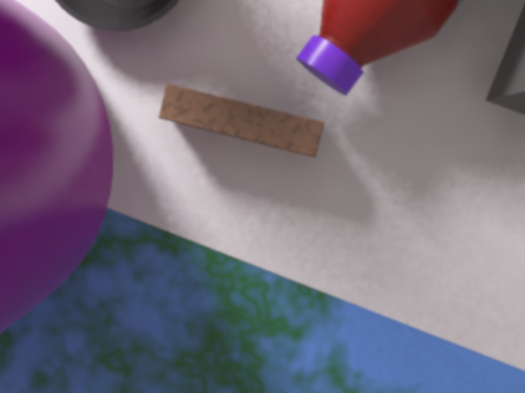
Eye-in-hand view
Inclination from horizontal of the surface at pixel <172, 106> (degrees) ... 0
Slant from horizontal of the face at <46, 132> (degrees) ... 88
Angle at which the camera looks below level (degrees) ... 83
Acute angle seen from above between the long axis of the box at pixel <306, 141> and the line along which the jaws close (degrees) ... 16
